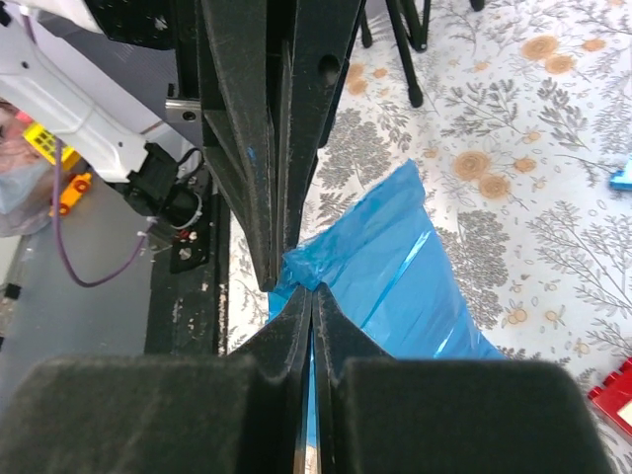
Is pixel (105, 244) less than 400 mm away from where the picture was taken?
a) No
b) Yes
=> a) No
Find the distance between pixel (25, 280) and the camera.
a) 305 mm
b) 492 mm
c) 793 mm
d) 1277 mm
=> c) 793 mm
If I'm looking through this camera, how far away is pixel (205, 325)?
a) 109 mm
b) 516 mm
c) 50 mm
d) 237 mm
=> b) 516 mm
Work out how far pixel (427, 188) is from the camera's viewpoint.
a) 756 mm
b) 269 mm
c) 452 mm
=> c) 452 mm
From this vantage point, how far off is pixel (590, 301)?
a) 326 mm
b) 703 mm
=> a) 326 mm
